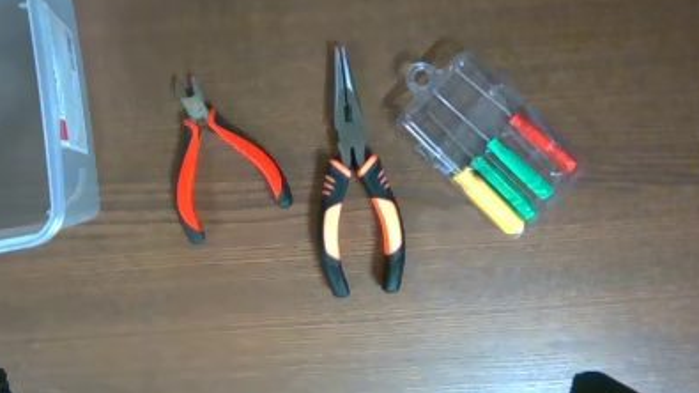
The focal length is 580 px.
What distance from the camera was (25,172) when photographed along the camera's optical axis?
0.373m

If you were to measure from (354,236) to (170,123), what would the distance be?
5.86 inches

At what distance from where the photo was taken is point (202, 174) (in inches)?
15.23

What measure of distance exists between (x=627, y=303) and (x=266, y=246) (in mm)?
253

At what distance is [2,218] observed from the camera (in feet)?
1.216

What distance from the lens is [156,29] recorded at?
384 millimetres

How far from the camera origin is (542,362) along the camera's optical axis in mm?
412

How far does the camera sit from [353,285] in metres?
0.398

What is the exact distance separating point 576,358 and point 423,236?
0.135 metres

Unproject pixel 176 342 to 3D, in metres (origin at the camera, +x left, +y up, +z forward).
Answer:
(0.119, -0.100, 0.384)

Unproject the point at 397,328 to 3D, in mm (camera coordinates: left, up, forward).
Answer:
(-31, -90, 401)

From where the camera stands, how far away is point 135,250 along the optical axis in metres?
0.381

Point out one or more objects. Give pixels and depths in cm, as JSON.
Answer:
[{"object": "screwdriver pack", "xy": [491, 153], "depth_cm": 39.8}]

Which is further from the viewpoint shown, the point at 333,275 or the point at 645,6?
the point at 645,6

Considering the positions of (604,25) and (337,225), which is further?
(604,25)

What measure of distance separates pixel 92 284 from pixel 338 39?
0.784 feet

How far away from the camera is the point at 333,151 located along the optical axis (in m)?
0.397
